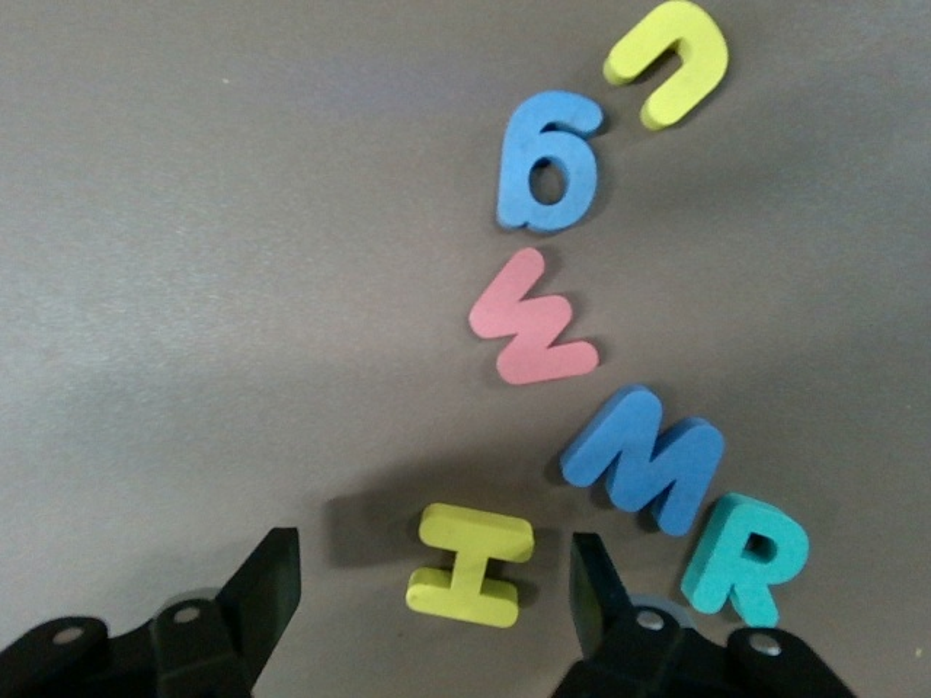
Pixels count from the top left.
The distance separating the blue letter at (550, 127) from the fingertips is 12 centimeters.
